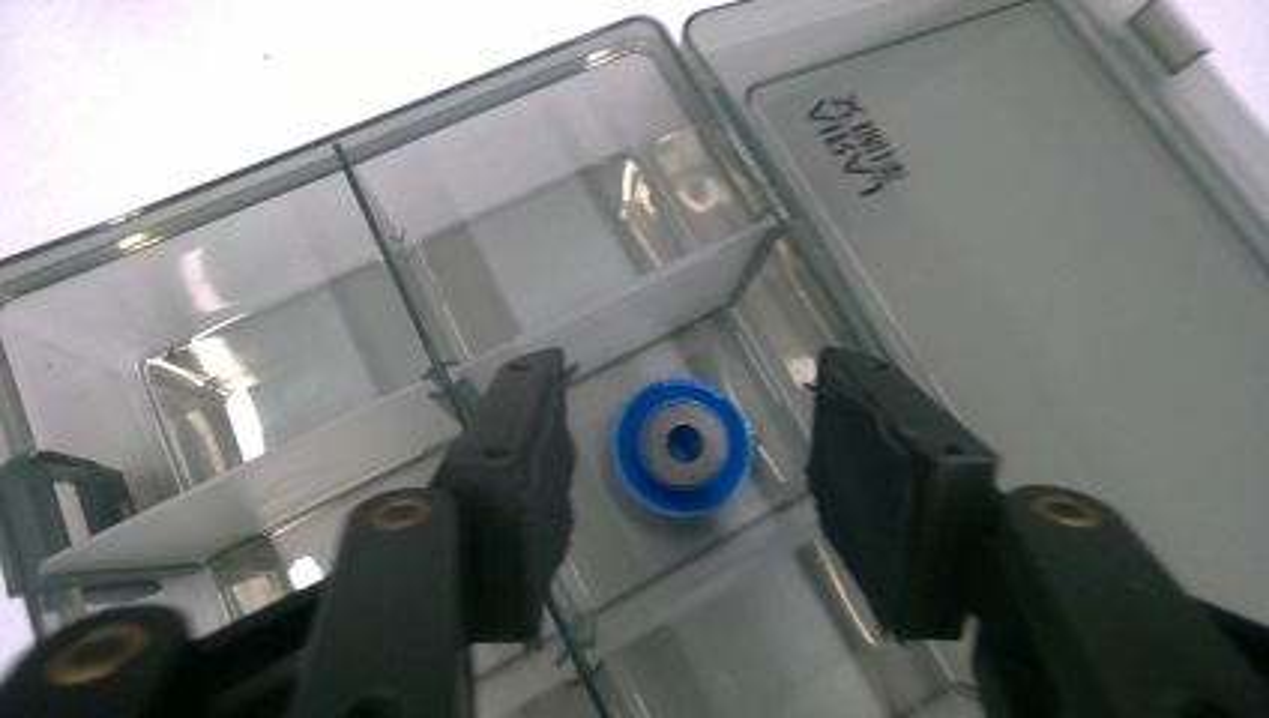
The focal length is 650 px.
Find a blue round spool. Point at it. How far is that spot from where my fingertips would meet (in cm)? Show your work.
Where the fingertips would meet: at (685, 396), depth ≈ 11.2 cm
Blue round spool: at (683, 501), depth ≈ 13.6 cm
Forward = object depth - fingertip depth = 13.6 - 11.2 = 2.4 cm
Right of the fingertips ≈ 0.2 cm
Down from the fingertips ≈ 2.3 cm
Straight-line distance = √(forward² + right² + down²) = √(2.4² + 0.2² + 2.3²) = 3.3 cm
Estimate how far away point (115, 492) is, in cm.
12.3
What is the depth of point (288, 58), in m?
0.166
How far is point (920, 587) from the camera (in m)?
0.074
